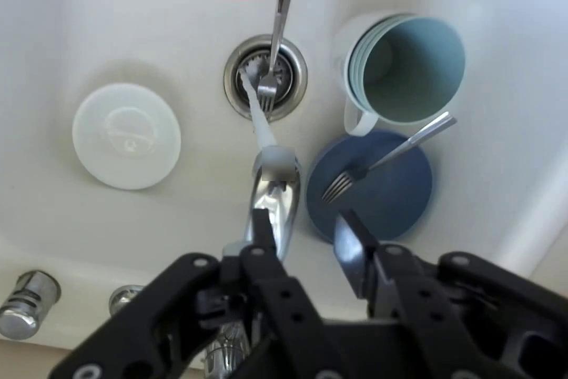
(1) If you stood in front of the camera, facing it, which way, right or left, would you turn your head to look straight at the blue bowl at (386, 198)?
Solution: Left
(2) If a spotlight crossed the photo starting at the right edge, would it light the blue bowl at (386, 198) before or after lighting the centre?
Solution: Before
